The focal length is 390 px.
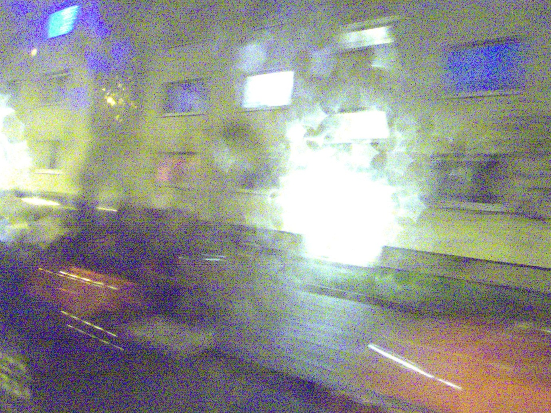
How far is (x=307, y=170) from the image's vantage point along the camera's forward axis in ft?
37.6

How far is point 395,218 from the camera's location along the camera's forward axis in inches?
441

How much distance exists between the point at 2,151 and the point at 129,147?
24.8ft

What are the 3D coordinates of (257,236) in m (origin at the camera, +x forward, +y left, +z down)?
(12.86, 0.61, 0.97)

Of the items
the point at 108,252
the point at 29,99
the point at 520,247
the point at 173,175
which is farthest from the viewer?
the point at 29,99

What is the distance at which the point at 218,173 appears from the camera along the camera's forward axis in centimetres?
1423

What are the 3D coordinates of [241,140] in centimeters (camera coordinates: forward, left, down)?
(1398, 119, -223)

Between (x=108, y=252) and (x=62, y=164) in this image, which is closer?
(x=108, y=252)

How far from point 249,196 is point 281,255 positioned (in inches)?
95.6

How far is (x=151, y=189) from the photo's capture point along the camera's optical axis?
53.3 feet

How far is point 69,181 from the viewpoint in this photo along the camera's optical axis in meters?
15.0

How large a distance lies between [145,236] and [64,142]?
14445mm

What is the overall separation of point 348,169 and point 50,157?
43.7 feet

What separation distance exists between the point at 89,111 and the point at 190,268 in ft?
44.9

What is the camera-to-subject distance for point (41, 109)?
16.4 meters

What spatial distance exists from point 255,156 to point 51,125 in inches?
355

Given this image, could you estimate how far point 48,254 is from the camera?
246 cm

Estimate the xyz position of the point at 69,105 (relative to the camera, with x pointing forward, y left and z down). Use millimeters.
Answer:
(15358, 8258, -3883)

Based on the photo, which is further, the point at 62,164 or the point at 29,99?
the point at 29,99

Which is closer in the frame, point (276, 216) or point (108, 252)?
point (108, 252)

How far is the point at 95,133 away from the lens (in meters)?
14.9

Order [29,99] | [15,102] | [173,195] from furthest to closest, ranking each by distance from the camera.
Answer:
1. [15,102]
2. [29,99]
3. [173,195]

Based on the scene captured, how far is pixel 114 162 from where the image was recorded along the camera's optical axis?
1568 cm
